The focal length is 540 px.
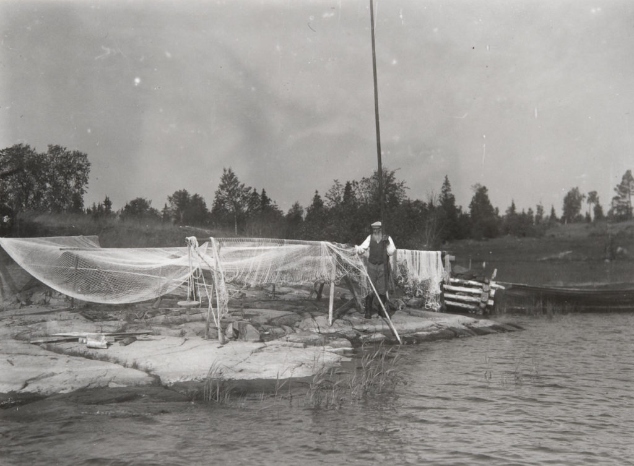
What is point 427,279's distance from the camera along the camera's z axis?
58.0 ft

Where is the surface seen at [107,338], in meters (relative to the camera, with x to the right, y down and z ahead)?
(-3.67, 1.85, 9.48)

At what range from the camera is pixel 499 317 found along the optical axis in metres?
19.0

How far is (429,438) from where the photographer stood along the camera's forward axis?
5.94 meters

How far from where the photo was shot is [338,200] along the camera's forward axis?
27.5 metres

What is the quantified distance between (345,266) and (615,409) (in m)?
6.55

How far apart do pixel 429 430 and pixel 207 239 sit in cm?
578

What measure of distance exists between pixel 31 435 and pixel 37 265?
21.2 ft

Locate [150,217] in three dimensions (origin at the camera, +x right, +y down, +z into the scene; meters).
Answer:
(-10.48, -0.97, 34.03)

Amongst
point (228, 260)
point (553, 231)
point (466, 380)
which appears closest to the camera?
point (466, 380)

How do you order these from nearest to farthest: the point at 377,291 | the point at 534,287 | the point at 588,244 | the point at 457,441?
the point at 457,441, the point at 377,291, the point at 534,287, the point at 588,244

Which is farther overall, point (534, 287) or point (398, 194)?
point (398, 194)

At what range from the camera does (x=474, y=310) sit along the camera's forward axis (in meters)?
18.7

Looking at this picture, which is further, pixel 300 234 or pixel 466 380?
pixel 300 234

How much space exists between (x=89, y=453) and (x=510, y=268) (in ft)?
122

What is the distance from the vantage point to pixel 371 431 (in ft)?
20.0

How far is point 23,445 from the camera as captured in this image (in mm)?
5434

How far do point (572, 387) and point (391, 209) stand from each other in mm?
19820

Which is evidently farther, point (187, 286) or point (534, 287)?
point (534, 287)

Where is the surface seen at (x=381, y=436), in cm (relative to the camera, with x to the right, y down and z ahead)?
(71, 223, 592)

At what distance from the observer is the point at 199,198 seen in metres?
60.5

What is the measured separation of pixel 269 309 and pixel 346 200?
14500mm

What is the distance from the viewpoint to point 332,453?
17.8ft
